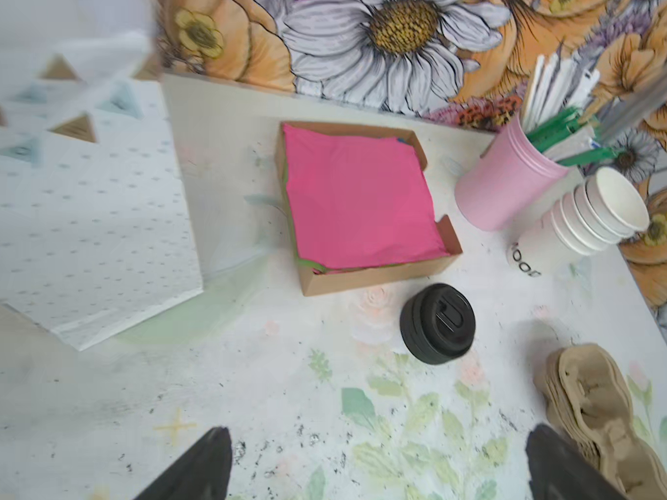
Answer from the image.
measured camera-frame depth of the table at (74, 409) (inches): 10.9
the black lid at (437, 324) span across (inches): 3.8
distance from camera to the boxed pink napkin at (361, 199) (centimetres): 43.5
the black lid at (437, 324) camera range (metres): 0.387
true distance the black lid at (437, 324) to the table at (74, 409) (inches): 13.5
